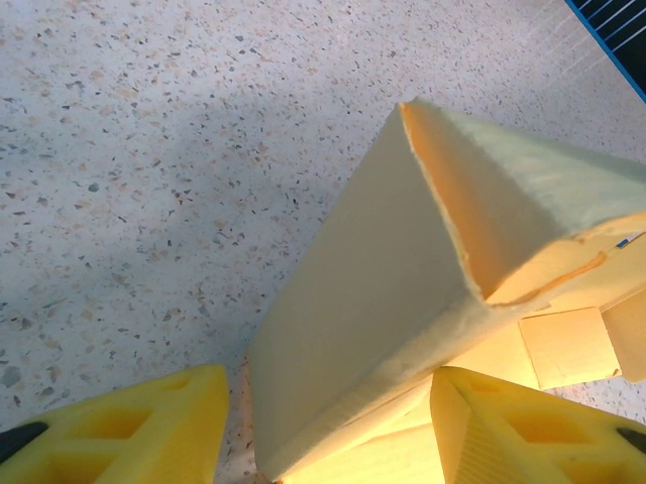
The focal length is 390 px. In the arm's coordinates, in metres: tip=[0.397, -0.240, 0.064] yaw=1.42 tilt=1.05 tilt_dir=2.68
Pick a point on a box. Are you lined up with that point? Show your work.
Box: pixel (373, 304)
Spot straight below the gripper: (328, 385)
Offset right in the image ≈ -0.003 m
Offset up in the image ≈ 0.012 m
Image right, in the arm's axes = (cos(yaw), sin(yaw)) = (cos(1.42), sin(1.42)) = (0.150, 0.989)
Image up, in the arm's axes = (-sin(yaw), cos(yaw)) = (-0.989, 0.150)
Move = offset right × image right + offset up × image up = -0.003 × (0.150, 0.989) + 0.012 × (-0.989, 0.150) = (-0.012, -0.001) m
Goal = tip + move = (0.397, -0.240) + (-0.012, -0.001) = (0.385, -0.241) m
Distance to move = √((-0.012)² + (-0.001)²) = 0.012 m
Lined up (within 0.02 m)? 0.012 < 0.02, so yes
